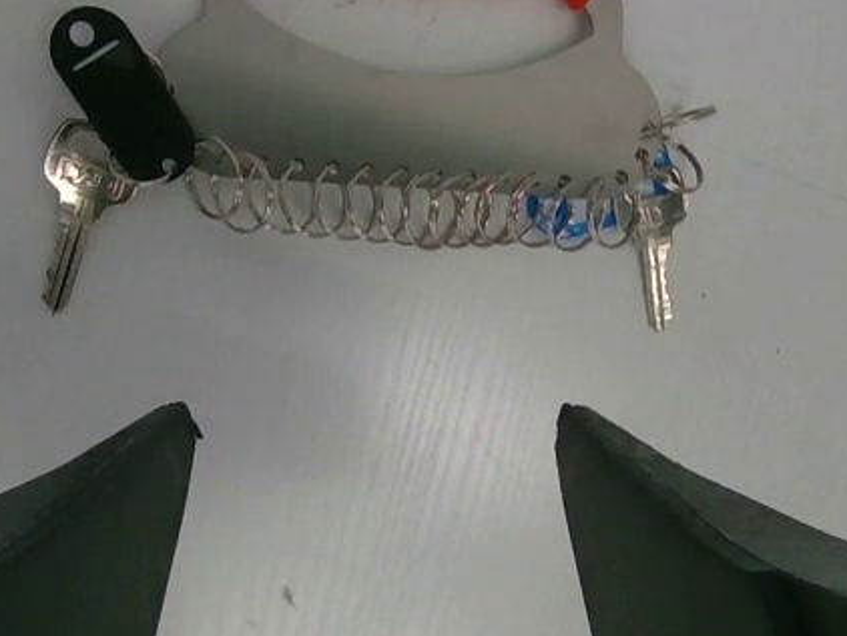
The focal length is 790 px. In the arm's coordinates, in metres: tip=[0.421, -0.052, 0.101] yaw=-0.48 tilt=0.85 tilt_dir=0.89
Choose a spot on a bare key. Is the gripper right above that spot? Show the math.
Bare key: at (655, 249)
Going straight down, the gripper lands at: (311, 372)
Offset right in the picture ≈ 0.111 m
Offset up in the picture ≈ 0.036 m
Picture right, in the arm's axes = (cos(yaw), sin(yaw)) = (cos(-0.48), sin(-0.48)) = (0.887, -0.462)
Picture up, in the arm's axes = (-sin(yaw), cos(yaw)) = (0.462, 0.887)
Move = offset right × picture right + offset up × picture up = 0.111 × (0.887, -0.462) + 0.036 × (0.462, 0.887) = (0.115, -0.019) m
New position = tip + move = (0.421, -0.052) + (0.115, -0.019) = (0.536, -0.071) m
Length of the move = √(0.115² + (-0.019)²) = 0.117 m
Lined up (within 0.02 m)? 0.117 ≥ 0.02, so no
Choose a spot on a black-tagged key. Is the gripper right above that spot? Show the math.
Black-tagged key: at (109, 133)
Going straight down, the gripper lands at: (311, 372)
Offset right in the picture ≈ -0.055 m
Offset up in the picture ≈ 0.065 m
Picture right, in the arm's axes = (cos(yaw), sin(yaw)) = (cos(-0.48), sin(-0.48)) = (0.887, -0.462)
Picture up, in the arm's axes = (-sin(yaw), cos(yaw)) = (0.462, 0.887)
Move = offset right × picture right + offset up × picture up = -0.055 × (0.887, -0.462) + 0.065 × (0.462, 0.887) = (-0.019, 0.083) m
New position = tip + move = (0.421, -0.052) + (-0.019, 0.083) = (0.402, 0.031) m
Length of the move = √((-0.019)² + 0.083²) = 0.085 m
Lined up (within 0.02 m)? 0.085 ≥ 0.02, so no
